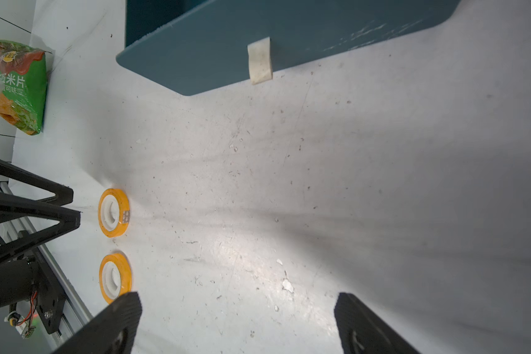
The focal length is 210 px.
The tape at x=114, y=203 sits 22.6 centimetres from the gripper's fingertips.
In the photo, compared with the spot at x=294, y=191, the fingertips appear lower.
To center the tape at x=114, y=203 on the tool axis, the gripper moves 15.5 centimetres left and 4.5 centimetres down.
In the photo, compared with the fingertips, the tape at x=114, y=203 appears higher.
